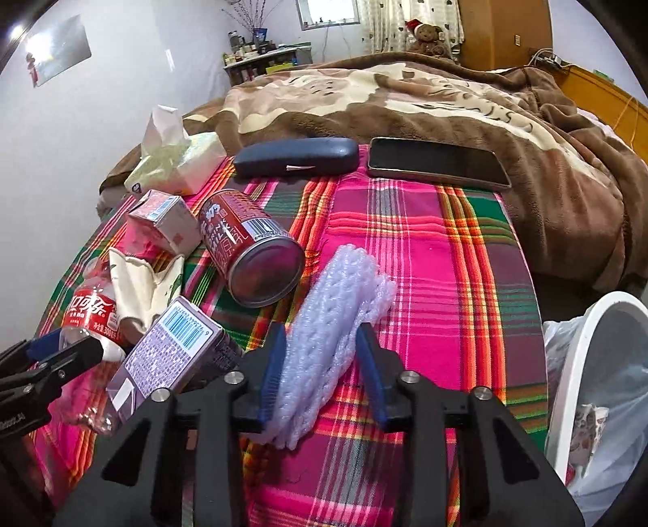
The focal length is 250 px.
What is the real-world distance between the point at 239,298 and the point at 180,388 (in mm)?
66

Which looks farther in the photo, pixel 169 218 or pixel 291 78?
pixel 291 78

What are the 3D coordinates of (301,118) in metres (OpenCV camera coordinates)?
(-0.031, -0.282, 0.404)

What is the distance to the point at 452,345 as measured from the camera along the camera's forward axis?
4.78 inches

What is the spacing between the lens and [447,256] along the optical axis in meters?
0.159

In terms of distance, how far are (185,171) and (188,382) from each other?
25.6 centimetres

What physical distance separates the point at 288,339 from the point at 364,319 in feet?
0.132

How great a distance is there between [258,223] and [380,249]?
0.086 metres

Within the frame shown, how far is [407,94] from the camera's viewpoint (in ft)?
2.060

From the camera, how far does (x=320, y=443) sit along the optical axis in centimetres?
10.2

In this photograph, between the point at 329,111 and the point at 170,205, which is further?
the point at 329,111

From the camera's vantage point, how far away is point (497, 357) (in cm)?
10.9

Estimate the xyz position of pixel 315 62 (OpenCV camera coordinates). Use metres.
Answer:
(-0.022, -1.948, 1.753)

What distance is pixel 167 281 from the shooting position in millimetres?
175

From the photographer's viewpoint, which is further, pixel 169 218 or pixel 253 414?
pixel 169 218

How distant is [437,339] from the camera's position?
12.6 centimetres

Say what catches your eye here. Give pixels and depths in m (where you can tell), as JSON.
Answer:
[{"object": "bin", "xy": [582, 365]}, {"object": "foam netting", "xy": [324, 344], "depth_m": 0.110}]

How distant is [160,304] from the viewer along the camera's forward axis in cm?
14.3
